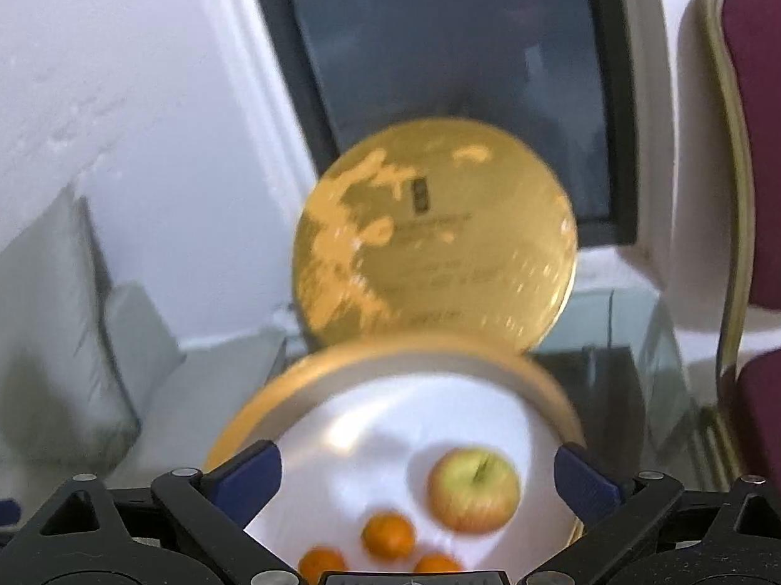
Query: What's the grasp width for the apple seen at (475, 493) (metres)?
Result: 0.074
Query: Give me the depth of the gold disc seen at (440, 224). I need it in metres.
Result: 0.565
